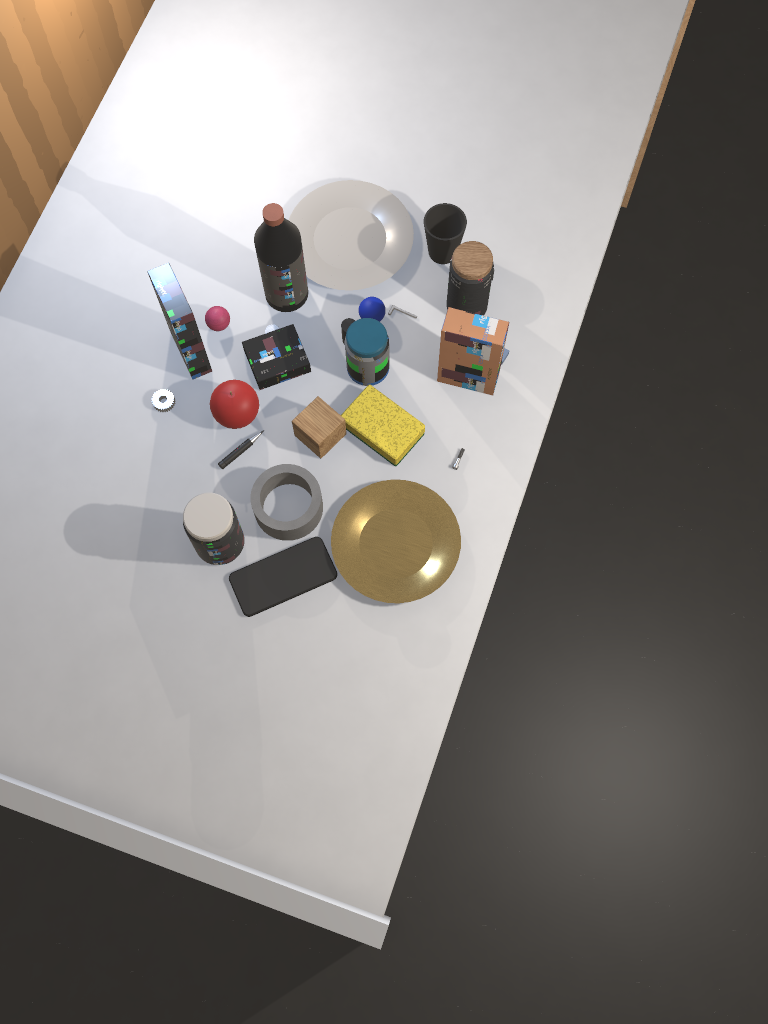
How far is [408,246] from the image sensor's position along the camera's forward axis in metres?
1.827

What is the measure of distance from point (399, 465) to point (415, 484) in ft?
0.158

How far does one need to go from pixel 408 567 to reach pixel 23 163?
87.0 centimetres

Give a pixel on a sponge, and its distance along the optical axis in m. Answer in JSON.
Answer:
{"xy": [383, 425], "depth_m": 1.705}

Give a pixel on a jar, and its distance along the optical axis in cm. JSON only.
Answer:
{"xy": [213, 528], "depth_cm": 155.7}

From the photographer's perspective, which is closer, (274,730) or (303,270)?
(274,730)

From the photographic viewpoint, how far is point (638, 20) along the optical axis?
1994 millimetres

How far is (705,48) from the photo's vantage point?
9.359ft

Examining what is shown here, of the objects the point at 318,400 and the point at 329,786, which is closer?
the point at 329,786

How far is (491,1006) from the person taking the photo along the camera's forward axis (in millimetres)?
2119

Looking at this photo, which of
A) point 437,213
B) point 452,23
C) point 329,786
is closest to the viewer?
point 329,786

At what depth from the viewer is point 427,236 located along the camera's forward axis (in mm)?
1770

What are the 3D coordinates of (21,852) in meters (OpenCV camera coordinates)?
(-0.710, 0.667, 2.217)

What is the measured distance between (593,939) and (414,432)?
43.20 inches

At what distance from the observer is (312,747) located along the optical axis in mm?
1577

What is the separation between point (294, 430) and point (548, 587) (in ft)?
2.882

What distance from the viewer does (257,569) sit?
1655 mm

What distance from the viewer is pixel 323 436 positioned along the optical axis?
5.487 feet

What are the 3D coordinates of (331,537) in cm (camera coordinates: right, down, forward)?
(-7.7, 3.7, 166.0)
